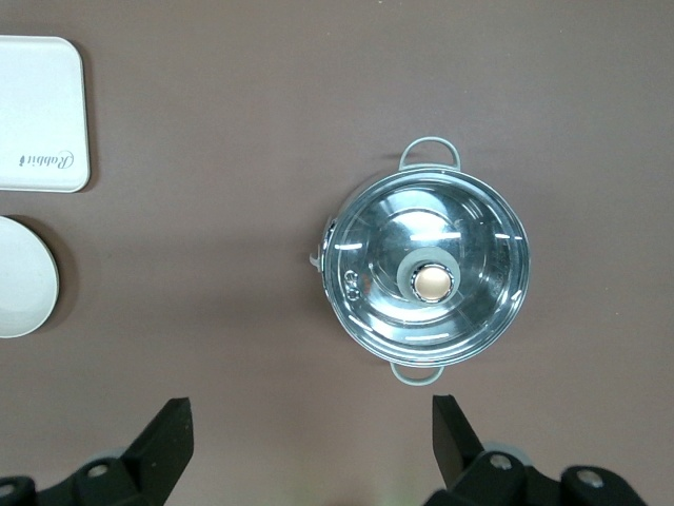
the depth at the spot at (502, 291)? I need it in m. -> around 0.50 metres
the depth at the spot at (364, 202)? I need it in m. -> around 0.49 metres
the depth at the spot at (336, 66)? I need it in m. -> around 0.58 metres
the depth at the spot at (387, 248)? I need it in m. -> around 0.58 metres
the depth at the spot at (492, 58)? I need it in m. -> around 0.56 metres
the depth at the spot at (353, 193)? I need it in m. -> around 0.59 metres
